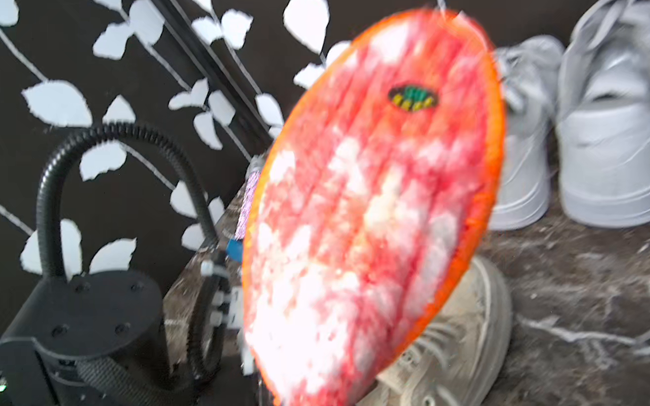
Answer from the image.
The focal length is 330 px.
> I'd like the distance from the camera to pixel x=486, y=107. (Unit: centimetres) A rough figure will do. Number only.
11
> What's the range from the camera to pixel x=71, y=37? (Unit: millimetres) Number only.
591
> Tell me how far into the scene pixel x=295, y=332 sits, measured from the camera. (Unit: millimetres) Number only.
81
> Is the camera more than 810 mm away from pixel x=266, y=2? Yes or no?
No
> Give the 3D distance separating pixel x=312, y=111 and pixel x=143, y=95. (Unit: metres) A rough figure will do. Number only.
0.70
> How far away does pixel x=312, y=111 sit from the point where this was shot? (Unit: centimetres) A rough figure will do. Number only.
11
